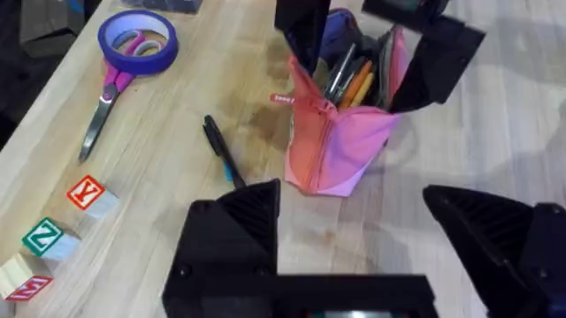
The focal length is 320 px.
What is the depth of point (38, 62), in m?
1.545
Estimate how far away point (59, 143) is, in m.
0.390
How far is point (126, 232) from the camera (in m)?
0.343
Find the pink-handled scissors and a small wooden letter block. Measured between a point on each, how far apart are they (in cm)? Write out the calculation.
Pink-handled scissors: at (118, 79), depth: about 42.0 cm
Small wooden letter block: at (93, 199), depth: about 32.6 cm
Offset in the image plane: about 14.7 cm
Depth offset = 42.0 - 32.6 = 9.4 cm
Straight-line distance = sqrt(offset in the image plane^2 + depth offset^2) = sqrt(14.7^2 + 9.4^2) = 17.4 cm
